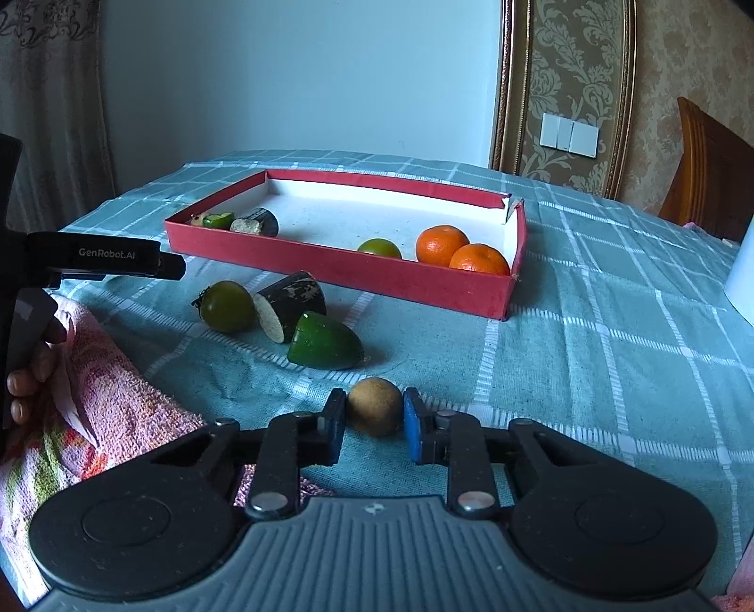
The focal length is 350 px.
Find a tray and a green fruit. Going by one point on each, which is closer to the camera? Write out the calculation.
Tray: at (325, 213), depth ≈ 37.1 cm
Green fruit: at (323, 342), depth ≈ 17.8 cm
Compare the depths: 17.8 < 37.1
Closer: green fruit
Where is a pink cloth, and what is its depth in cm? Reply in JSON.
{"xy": [98, 415], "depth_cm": 13.5}
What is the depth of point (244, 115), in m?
0.832
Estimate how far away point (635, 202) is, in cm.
83.8
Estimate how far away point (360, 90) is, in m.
0.785
